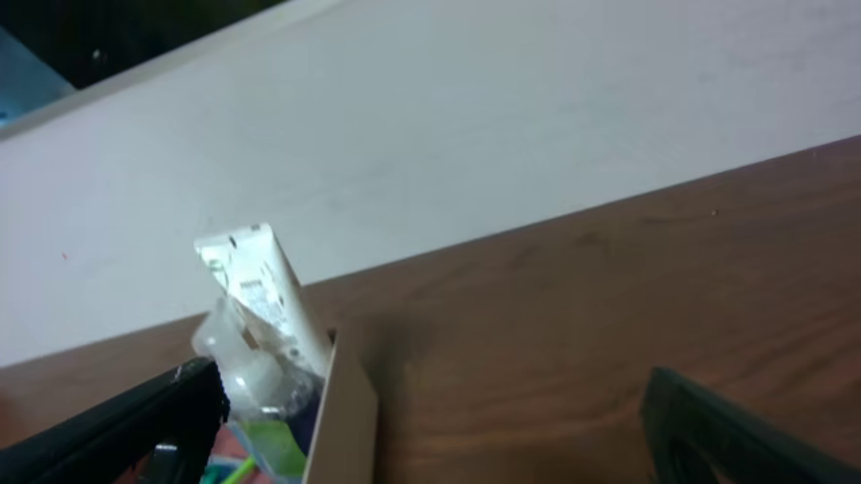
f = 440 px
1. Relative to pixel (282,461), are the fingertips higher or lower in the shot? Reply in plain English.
The fingertips are higher in the shot.
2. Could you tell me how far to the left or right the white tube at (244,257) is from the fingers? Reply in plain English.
Approximately 5.4 inches left.
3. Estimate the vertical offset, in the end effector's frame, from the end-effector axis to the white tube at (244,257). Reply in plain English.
Shift 2.9 inches down.
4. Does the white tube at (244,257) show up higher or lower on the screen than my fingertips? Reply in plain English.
In the image, the white tube at (244,257) appears higher than the fingertips.
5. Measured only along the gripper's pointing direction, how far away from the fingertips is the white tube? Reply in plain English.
8.5 inches.
